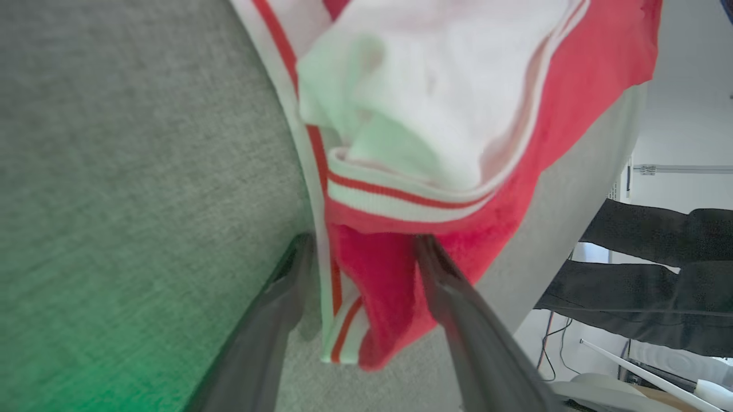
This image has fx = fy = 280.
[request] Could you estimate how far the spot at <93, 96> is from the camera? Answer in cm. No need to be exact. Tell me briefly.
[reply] Looks like 6 cm.
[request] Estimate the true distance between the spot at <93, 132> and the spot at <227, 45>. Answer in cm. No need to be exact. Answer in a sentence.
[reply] They're about 4 cm apart.
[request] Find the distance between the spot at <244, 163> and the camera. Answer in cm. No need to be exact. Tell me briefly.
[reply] 8 cm, roughly.
